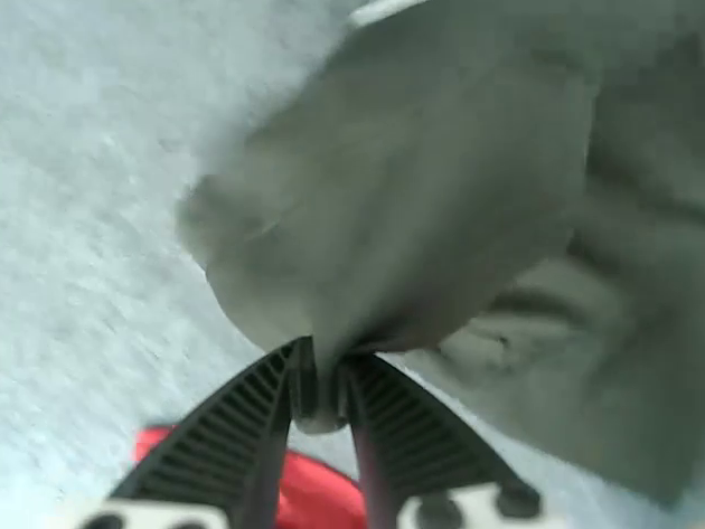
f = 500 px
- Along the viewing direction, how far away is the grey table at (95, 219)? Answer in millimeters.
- 285 millimetres
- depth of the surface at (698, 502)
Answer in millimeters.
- 241 millimetres
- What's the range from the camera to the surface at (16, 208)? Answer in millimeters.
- 296 millimetres
